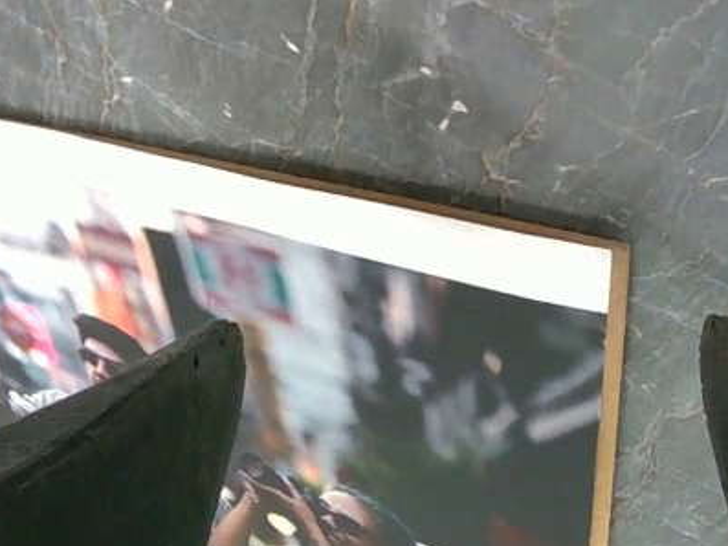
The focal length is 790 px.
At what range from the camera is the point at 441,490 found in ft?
0.768

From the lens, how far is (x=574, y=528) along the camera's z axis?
211 mm

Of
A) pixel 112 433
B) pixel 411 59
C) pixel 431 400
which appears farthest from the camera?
pixel 431 400

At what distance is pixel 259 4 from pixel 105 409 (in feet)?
0.366

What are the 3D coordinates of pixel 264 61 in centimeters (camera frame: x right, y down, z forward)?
(-2.3, -5.0, 19.1)

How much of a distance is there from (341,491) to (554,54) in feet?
0.540

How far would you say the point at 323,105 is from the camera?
188 mm

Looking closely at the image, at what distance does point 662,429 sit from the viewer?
18.3cm

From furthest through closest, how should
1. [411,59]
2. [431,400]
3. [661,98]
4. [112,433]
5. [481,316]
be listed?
[431,400] > [481,316] > [411,59] > [661,98] > [112,433]

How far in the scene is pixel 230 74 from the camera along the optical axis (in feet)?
0.653

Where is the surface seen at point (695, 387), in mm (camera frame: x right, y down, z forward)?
(75, 26, 172)

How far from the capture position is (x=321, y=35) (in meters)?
0.178

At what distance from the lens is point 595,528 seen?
0.207m

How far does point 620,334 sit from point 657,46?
2.54 inches

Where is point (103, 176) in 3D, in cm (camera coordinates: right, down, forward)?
(-7.4, -2.8, 24.1)

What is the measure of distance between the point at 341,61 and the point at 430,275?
5.4 cm

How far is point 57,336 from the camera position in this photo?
30.5cm

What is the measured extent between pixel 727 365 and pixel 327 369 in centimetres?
12.9

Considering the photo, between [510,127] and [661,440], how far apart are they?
0.278ft

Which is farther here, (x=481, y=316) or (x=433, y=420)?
(x=433, y=420)

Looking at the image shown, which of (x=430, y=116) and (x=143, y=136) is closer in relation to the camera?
(x=430, y=116)

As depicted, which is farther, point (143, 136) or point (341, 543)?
point (341, 543)

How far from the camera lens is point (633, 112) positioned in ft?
0.483
